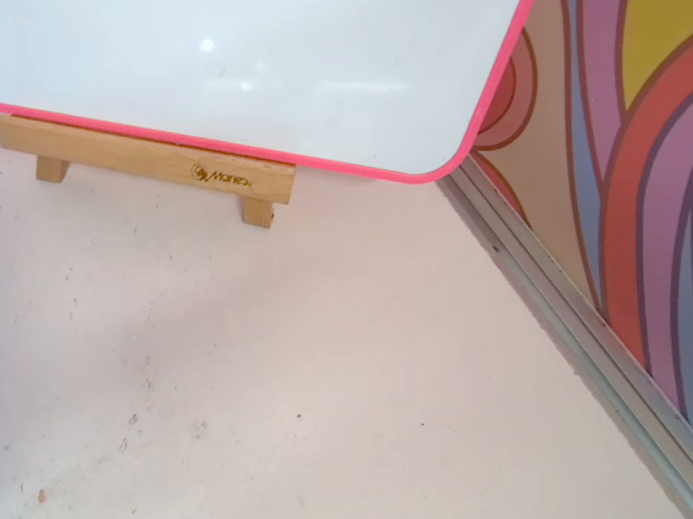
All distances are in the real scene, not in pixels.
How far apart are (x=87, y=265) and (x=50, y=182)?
0.074m

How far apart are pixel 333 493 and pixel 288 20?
24.1 centimetres

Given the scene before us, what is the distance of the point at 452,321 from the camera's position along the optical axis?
35.6cm

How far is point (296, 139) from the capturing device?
0.308 meters

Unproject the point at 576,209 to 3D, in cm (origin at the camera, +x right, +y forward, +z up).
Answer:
(14.4, 40.7, 3.0)

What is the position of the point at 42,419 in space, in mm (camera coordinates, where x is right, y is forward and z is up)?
(-173, 247, -87)

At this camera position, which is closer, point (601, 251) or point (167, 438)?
point (167, 438)

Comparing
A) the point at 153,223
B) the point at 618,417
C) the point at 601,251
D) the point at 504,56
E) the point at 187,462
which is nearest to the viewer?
the point at 187,462

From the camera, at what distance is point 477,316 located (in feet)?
1.188

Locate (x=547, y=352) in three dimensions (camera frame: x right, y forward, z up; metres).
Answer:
(0.115, 0.362, -0.055)

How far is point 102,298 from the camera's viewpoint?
292 mm

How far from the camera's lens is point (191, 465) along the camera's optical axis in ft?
0.860

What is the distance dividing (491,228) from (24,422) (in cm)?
34.5

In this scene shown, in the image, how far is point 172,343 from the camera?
292 mm

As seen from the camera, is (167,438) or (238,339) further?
(238,339)

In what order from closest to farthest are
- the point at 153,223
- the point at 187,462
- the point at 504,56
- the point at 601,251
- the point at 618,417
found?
the point at 187,462, the point at 504,56, the point at 153,223, the point at 618,417, the point at 601,251

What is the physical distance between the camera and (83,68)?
0.274 metres

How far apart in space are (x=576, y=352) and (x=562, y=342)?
1.3 centimetres

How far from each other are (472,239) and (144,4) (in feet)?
0.854

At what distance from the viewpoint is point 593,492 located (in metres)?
0.326

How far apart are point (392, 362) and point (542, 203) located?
0.565 feet

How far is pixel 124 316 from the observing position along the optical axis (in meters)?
0.291

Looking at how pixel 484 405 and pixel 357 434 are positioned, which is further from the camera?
pixel 484 405
